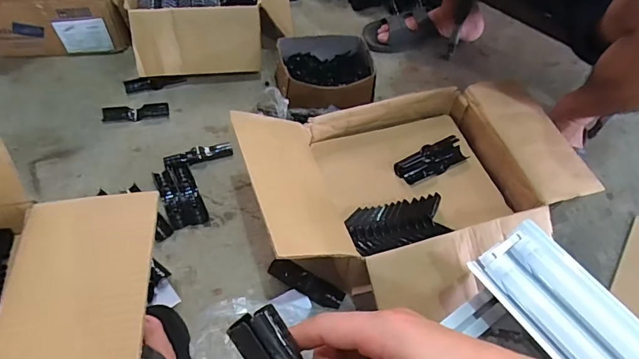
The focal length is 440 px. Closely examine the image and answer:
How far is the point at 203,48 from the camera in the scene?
3.168 feet

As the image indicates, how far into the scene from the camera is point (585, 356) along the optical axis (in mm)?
487

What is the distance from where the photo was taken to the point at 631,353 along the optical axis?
488 mm

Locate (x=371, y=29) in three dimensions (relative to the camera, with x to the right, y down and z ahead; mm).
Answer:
(135, -387, 1134)

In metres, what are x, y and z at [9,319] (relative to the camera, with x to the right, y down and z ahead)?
(-0.282, 0.127, 0.400)

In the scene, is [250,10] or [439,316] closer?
[439,316]

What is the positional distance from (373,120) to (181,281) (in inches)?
17.52

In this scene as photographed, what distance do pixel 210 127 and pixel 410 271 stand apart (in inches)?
20.68

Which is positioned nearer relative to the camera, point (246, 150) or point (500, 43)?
point (246, 150)

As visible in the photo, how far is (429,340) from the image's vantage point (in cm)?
24.2

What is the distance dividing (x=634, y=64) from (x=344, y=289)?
538mm

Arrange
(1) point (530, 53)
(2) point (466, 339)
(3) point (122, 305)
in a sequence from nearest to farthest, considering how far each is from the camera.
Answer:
1. (2) point (466, 339)
2. (3) point (122, 305)
3. (1) point (530, 53)

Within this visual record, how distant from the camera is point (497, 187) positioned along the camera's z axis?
2.605 feet

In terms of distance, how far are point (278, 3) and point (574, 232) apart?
0.815 meters

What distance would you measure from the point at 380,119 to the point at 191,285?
44.9cm

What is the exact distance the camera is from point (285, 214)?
591 millimetres

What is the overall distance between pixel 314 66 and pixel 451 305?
2.009ft

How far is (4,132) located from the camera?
2.518 feet

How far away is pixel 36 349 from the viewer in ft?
1.236

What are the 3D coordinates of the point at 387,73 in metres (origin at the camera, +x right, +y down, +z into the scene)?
(0.169, -0.264, 1.088)

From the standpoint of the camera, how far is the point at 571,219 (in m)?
0.845

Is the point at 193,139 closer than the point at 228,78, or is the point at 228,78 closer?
the point at 193,139

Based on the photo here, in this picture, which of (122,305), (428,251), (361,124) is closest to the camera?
(122,305)
